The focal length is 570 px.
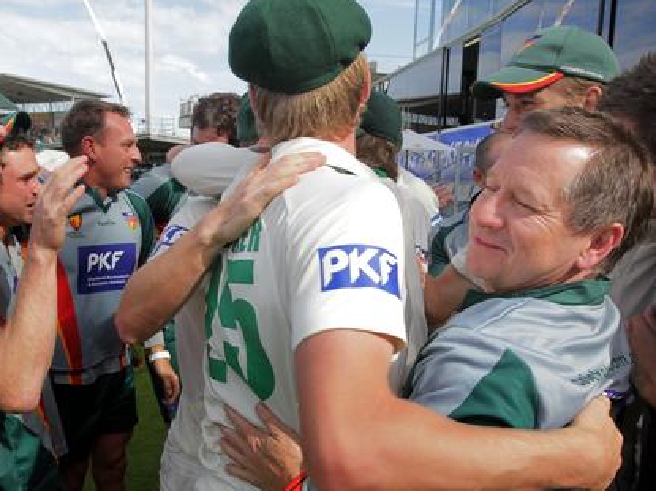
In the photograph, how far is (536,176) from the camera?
1.03 m

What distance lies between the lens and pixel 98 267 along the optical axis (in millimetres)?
2983

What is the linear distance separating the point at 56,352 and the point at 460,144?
18.5 feet

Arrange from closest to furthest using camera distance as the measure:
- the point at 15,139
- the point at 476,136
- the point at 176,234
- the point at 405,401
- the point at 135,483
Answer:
1. the point at 405,401
2. the point at 176,234
3. the point at 15,139
4. the point at 135,483
5. the point at 476,136

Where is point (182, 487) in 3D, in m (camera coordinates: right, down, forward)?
(-0.42, 0.70, 1.65)

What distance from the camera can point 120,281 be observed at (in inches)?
120

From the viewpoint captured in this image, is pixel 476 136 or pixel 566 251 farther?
pixel 476 136

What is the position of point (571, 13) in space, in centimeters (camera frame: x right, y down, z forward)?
(244, -233, 576)

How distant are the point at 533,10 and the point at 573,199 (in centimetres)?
689

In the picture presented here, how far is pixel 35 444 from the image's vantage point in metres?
2.02

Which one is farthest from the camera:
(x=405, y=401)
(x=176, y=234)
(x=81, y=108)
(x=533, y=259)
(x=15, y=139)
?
(x=81, y=108)

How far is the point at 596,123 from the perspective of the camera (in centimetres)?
106

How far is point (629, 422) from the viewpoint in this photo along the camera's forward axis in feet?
4.88

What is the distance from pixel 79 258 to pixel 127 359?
616mm

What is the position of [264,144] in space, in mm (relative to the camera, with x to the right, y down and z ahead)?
(-146, -233, 1323)

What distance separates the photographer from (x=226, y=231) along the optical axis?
1.16 m

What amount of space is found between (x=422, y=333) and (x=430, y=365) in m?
0.24

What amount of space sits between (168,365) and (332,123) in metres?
2.41

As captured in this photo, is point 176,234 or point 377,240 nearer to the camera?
point 377,240

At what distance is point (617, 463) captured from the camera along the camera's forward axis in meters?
0.97

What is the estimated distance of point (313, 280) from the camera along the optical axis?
90 centimetres

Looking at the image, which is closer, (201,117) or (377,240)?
(377,240)

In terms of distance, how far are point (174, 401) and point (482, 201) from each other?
8.98ft
